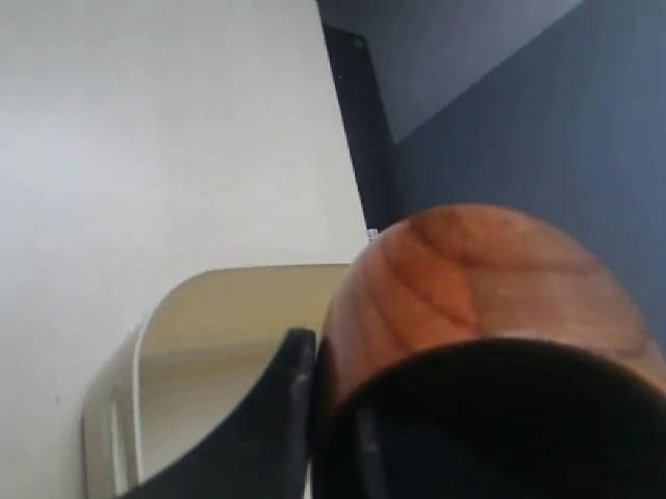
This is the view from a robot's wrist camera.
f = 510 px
The surface at [586, 72] is at a depth of 697 mm.
Measured in 3D, the distance from the surface at [184, 263] to the surface at [457, 149] is 572 mm.
The real-world distance between the surface at [57, 477] and the surface at [586, 72] is approximately 733 mm.
